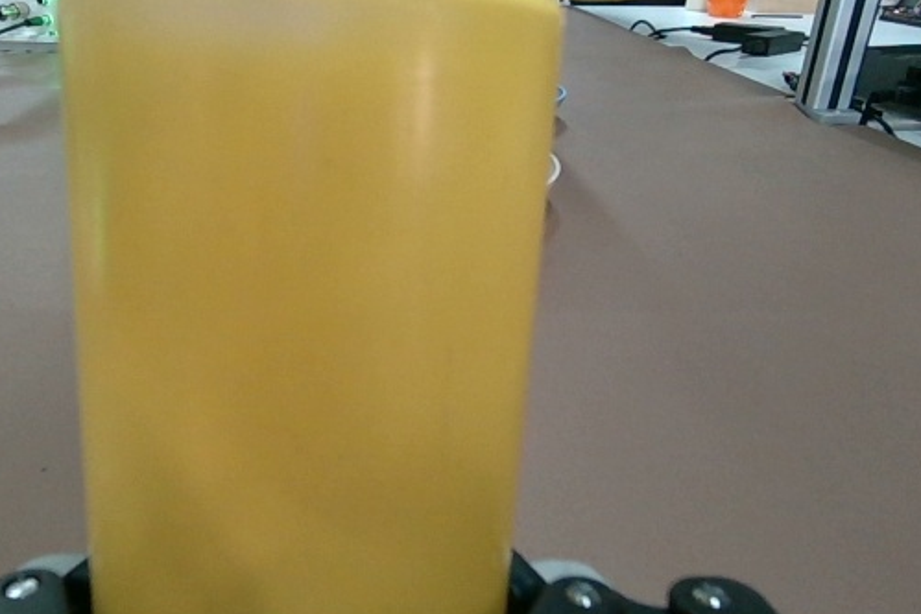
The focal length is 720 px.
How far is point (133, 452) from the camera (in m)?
0.085
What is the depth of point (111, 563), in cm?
9.3
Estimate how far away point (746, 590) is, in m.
0.100
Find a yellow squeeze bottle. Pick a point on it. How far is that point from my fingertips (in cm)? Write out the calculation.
Where the fingertips would meet: at (324, 513), depth ≈ 16.4 cm
Yellow squeeze bottle: at (312, 251), depth ≈ 7.5 cm
Forward = object depth − fingertip depth = 7.5 − 16.4 = -8.9 cm
Right of the fingertips ≈ 0.5 cm
Down from the fingertips ≈ -6.0 cm
Distance = √(forward² + right² + down²) = √((-8.9)² + 0.5² + (-6.0)²) = 10.7 cm
